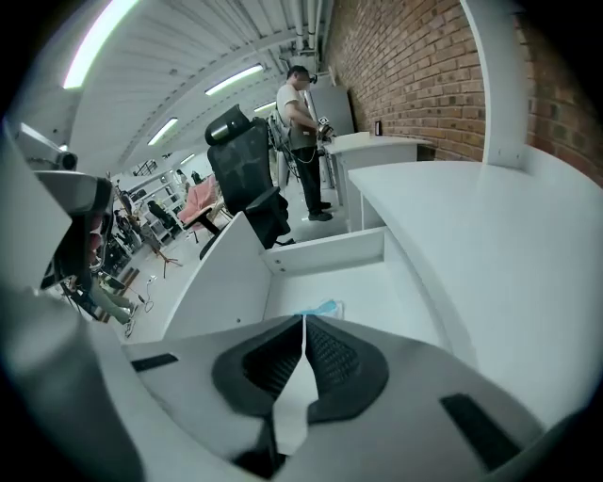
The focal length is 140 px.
Which of the point at <282, 166> and the point at <252, 142> is at the front, depth-wise?
Answer:
the point at <252, 142>
How much further away from here is the point at <189, 198> than the point at <230, 203>? No need to be exact.
Answer:
about 1068mm
The point at <378, 121> closer than 2000mm to the lens? Return a boolean.
Answer:
true
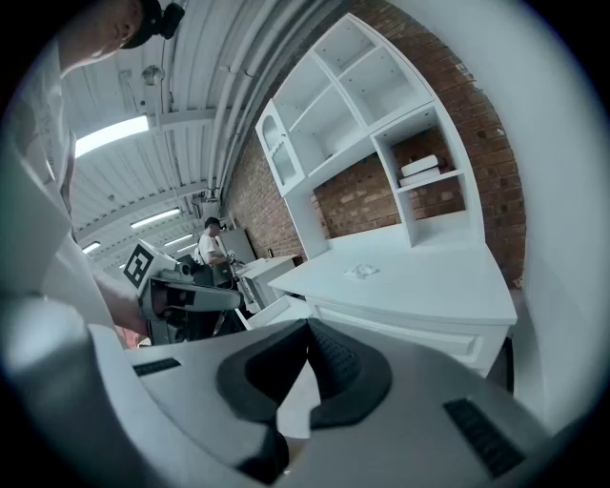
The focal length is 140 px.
Which of the point at <395, 315> and the point at <205, 312> is at the front, depth-wise?
Answer:
the point at <205, 312>
How much further away from here is the point at <312, 202> than the point at <354, 153>? No need to be exact.
Answer:
about 620mm
The point at <208, 281> closer than 700mm to the lens? Return a boolean.
Answer:
false
